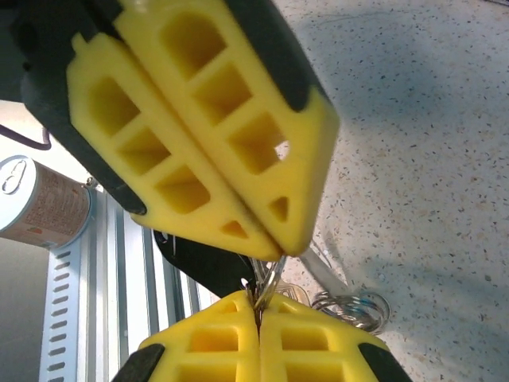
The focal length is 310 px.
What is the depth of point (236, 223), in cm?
7.4
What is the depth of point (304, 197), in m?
0.066
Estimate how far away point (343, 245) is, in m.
0.229
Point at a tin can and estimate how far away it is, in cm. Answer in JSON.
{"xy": [44, 206], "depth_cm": 26.6}
